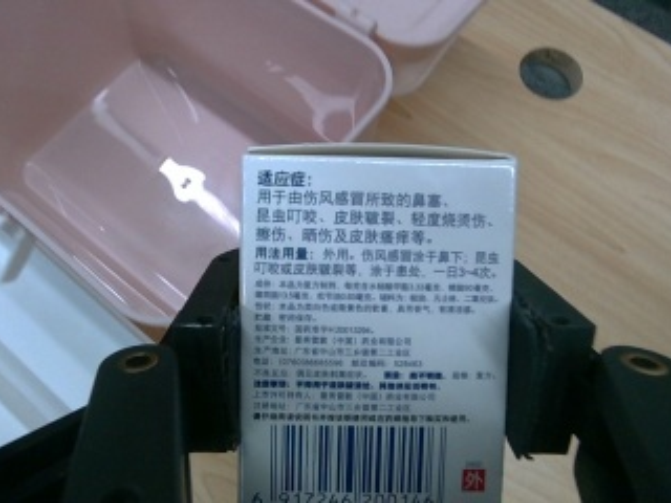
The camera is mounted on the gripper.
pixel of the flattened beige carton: Not visible.
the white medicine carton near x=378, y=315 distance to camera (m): 0.08
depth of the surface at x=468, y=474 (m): 0.08
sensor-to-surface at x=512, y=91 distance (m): 0.35
